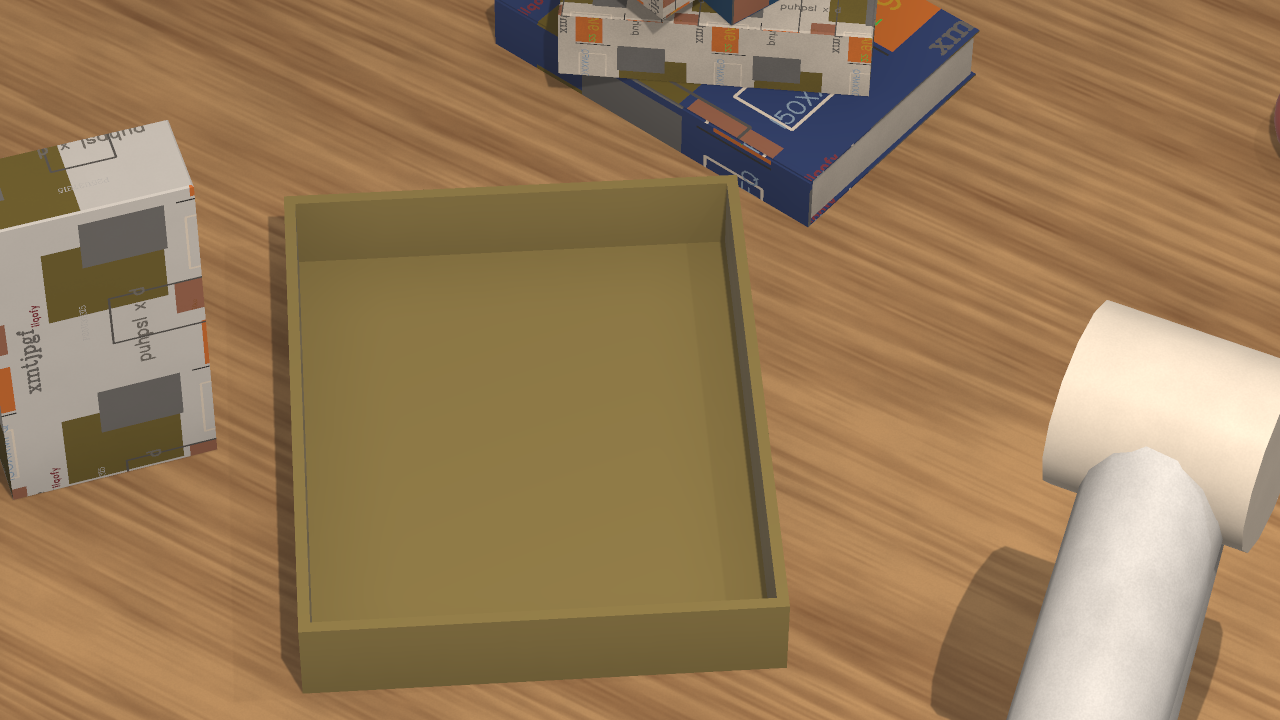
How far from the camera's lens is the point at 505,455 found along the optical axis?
2055 mm

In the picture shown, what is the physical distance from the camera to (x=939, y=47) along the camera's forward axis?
2.190m

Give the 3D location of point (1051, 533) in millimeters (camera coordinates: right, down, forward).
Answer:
(178, 75, 2032)

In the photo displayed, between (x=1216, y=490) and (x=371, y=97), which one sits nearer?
(x=1216, y=490)

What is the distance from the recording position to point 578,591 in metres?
2.004

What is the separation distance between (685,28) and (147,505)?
0.336 m

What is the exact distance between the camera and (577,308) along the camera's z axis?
2.113 m

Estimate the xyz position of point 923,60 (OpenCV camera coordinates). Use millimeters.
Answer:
(132, -139, 2184)

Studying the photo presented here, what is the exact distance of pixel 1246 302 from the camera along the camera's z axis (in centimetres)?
212.4

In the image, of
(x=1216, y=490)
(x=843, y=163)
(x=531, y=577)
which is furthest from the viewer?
(x=843, y=163)

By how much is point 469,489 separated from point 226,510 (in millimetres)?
106

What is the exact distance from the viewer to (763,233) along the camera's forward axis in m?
2.150

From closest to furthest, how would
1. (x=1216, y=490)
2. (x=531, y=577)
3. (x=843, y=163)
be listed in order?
1. (x=1216, y=490)
2. (x=531, y=577)
3. (x=843, y=163)

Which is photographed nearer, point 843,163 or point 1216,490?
point 1216,490

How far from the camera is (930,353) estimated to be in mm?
2101

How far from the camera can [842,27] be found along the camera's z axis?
2142 millimetres

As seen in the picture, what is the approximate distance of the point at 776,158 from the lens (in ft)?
7.022

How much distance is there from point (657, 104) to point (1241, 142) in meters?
0.274

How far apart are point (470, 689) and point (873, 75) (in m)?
0.384

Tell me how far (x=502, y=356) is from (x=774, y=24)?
201 mm

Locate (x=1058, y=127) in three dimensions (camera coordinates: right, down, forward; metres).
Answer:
(0.196, -0.109, 2.197)

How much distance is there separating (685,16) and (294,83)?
7.75 inches
